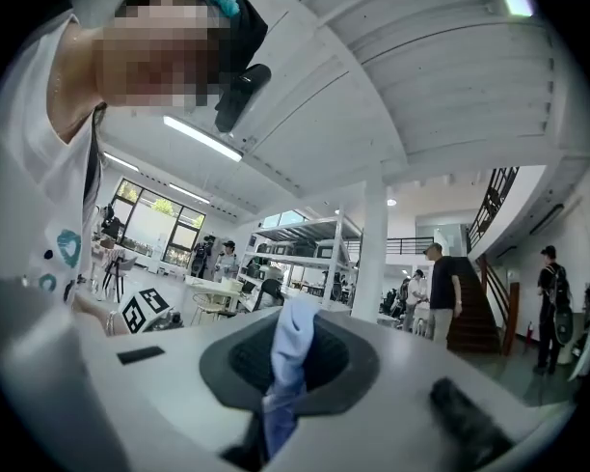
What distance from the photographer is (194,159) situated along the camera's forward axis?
2.512m

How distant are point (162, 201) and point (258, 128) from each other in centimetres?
488.8

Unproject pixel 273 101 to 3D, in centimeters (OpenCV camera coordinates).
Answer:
(-23.7, -147.2, 126.4)

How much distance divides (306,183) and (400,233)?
5.981 meters

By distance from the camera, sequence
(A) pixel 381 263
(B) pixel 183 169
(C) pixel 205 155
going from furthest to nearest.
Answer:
(B) pixel 183 169 > (C) pixel 205 155 > (A) pixel 381 263

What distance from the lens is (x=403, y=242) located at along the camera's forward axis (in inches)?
232.58

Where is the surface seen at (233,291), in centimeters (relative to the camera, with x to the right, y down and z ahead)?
(-95.8, 87.6, 210.8)

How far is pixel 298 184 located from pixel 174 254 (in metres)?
4.942

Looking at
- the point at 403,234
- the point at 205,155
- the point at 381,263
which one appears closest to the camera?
the point at 381,263

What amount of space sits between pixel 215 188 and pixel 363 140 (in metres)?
3.661

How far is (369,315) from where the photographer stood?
48.60 inches

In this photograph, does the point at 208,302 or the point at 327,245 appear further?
the point at 208,302

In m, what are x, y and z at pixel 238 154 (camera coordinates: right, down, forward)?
(-0.754, -1.087, 1.742)

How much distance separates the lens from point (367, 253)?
4.854 ft

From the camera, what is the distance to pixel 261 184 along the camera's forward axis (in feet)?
10.134

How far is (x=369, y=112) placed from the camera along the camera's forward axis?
45.05 inches

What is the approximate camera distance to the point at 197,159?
2502mm

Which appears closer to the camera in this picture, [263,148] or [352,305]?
[352,305]

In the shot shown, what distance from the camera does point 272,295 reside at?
5.003 ft

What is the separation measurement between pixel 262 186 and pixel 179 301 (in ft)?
11.193

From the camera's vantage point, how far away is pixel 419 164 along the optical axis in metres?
1.316

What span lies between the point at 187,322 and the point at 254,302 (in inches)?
48.23

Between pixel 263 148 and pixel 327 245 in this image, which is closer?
pixel 327 245
